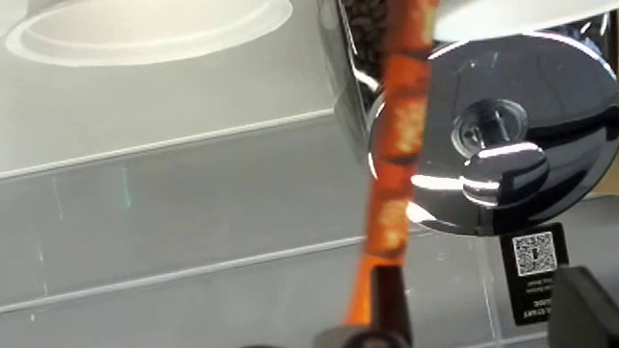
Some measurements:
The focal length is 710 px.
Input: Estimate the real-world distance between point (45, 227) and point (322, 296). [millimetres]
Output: 210 mm
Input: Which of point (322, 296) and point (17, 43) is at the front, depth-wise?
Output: point (17, 43)
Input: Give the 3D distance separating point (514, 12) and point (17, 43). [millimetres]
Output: 284 mm
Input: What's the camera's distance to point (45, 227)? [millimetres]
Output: 533 mm
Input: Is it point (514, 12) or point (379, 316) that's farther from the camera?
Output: point (514, 12)
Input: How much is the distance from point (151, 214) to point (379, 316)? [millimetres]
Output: 412 mm
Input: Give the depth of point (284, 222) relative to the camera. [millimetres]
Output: 519 mm
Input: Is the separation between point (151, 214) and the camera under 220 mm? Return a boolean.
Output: false
